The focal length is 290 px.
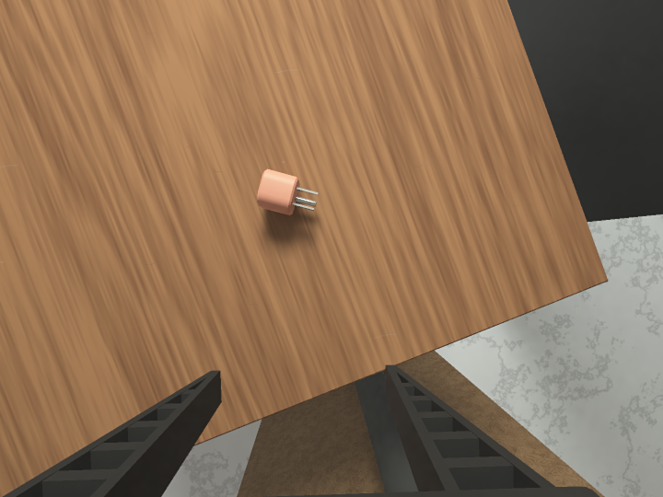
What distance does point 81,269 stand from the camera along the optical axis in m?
0.249

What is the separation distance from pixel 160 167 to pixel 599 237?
1467 millimetres

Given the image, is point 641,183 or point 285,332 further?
point 641,183

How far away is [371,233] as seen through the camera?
0.856 ft

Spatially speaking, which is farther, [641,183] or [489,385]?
[489,385]

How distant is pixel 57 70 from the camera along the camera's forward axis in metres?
0.248

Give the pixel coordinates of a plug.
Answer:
(282, 193)

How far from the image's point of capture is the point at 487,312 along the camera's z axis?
0.872 ft

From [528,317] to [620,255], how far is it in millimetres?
436

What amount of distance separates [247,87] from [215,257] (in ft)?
0.492

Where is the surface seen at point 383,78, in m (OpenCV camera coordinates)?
(0.046, -0.151, 0.262)

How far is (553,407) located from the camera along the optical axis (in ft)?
3.672

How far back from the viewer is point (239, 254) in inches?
10.05

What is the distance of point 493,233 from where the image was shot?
0.266 meters

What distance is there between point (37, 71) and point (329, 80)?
0.807 feet

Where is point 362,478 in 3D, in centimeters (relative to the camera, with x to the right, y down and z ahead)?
(6.2, 46.1, 58.9)

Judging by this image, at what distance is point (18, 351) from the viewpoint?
246mm

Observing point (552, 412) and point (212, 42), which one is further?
point (552, 412)
